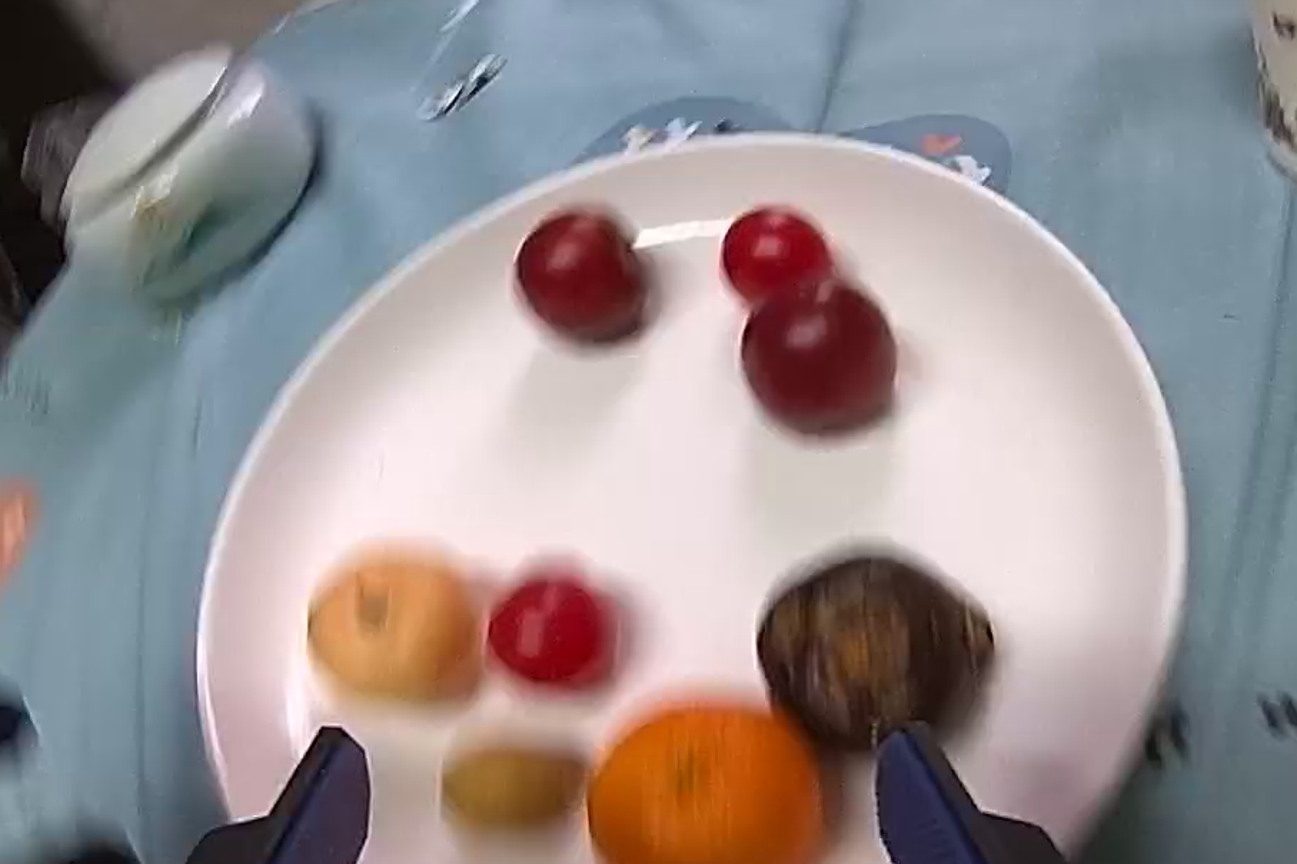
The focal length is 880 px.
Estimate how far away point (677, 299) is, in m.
0.267
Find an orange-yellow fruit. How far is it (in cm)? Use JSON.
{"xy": [707, 803], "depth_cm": 15.1}
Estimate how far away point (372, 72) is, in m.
0.442
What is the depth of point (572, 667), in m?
0.195
